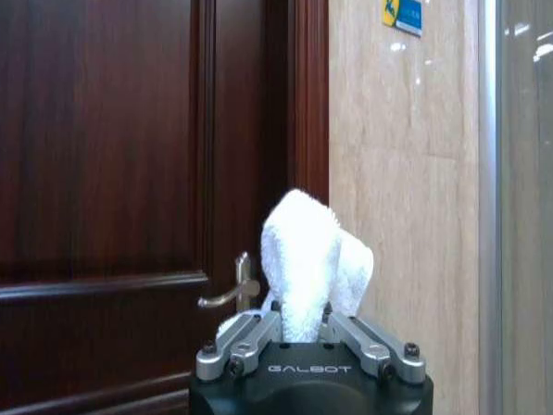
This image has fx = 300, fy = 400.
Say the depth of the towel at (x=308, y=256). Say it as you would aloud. nineteen centimetres
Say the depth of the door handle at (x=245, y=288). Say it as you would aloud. sixty-one centimetres
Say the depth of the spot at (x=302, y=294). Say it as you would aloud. eighteen centimetres
